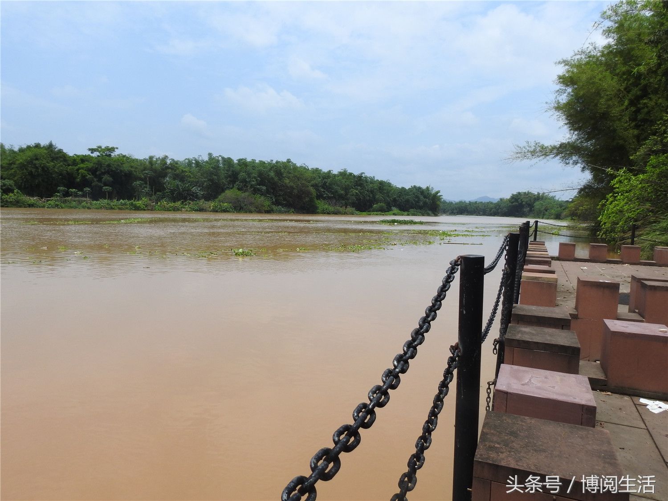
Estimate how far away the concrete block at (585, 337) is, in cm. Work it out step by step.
Edge pixels: (586, 318), (586, 360)
Real size: about 35.3 cm
Size in pixels = 360 - 318 = 42 px
Focal length: about 430 px
Depth = focal length * real size / size in pixels = 430 * 35.3 / 42 = 361.4 cm
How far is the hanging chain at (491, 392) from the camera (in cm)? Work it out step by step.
Edge pixels: (492, 379), (487, 411)
Real size: about 22.9 cm
Size in pixels = sqrt((492 - 487)^2 + (411 - 379)^2) = 32 px
Depth = focal length * real size / size in pixels = 430 * 22.9 / 32 = 307.7 cm
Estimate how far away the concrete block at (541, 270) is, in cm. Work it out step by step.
Edge pixels: (523, 268), (555, 270)
Real size: about 35.1 cm
Size in pixels = sqrt((555 - 523)^2 + (270 - 268)^2) = 32 px
Depth = focal length * real size / size in pixels = 430 * 35.1 / 32 = 471.7 cm
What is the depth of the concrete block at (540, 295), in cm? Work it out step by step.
Edge pixels: (519, 293), (556, 293)
Real size: about 34.4 cm
Size in pixels = 556 - 519 = 37 px
Depth = focal length * real size / size in pixels = 430 * 34.4 / 37 = 399.8 cm
